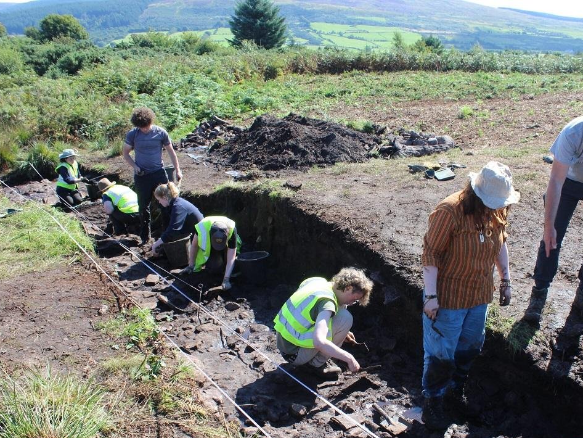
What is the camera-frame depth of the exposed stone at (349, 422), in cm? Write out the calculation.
Edge pixels: (331, 420), (364, 418)
Actual size across the line of sight ≈ 29.3 cm
Size in the image = √((364 - 331)² + (420 - 418)²) = 33 px
Focal length ≈ 520 px
Depth = focal length × actual size / size in the image = 520 × 29.3 / 33 = 461.7 cm
